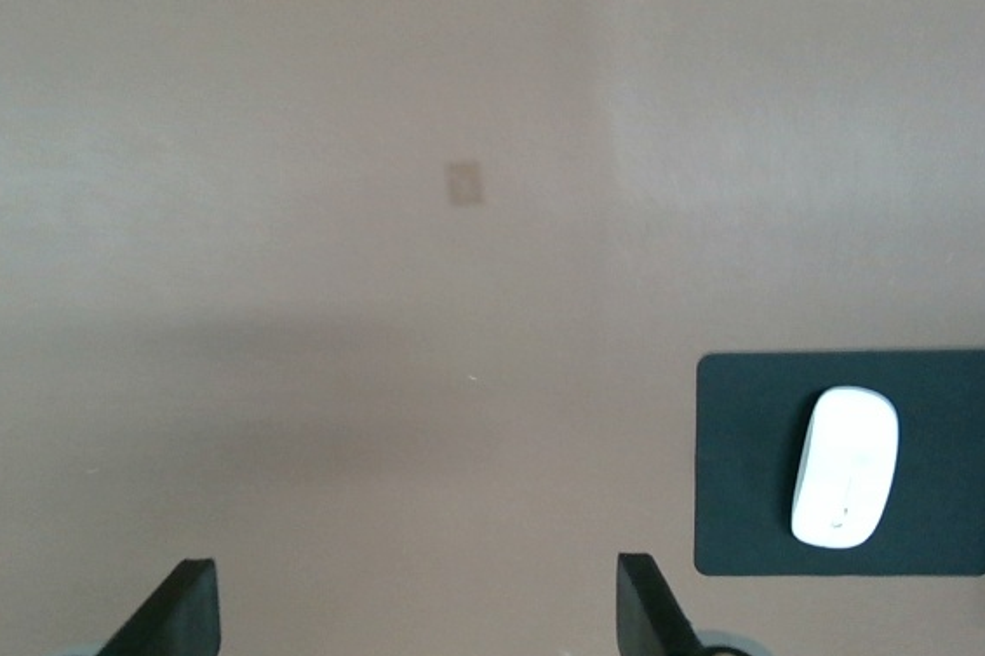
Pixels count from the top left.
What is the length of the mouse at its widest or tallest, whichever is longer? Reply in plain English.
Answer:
I'd guess 11.3 centimetres.
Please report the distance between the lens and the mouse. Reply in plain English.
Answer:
44.9 centimetres, roughly.
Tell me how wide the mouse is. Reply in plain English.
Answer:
It's about 6.1 centimetres across.
